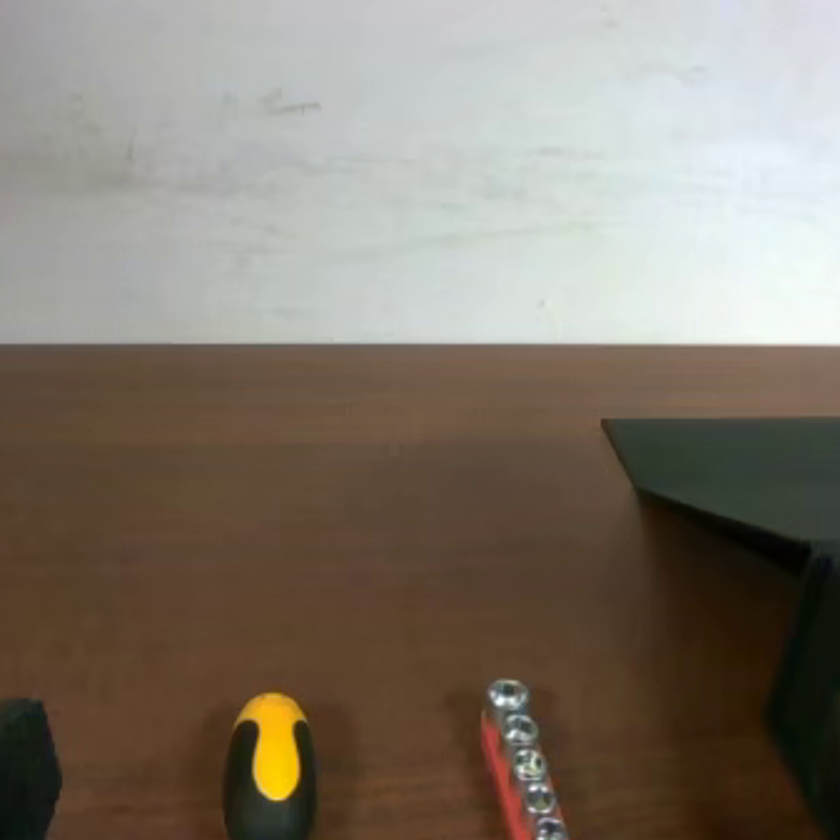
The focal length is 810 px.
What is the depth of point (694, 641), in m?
0.355
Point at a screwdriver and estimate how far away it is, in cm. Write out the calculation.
Position in the image: (272, 746)
Endpoints: (225, 795), (315, 795)
Apparent span = 315 - 225 = 90 px
Real span: about 2.8 cm
Distance = focal length * real span / apparent span = 810 * 2.8 / 90 = 25.2 cm
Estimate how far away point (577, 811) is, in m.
0.280
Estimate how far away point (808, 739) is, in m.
0.295
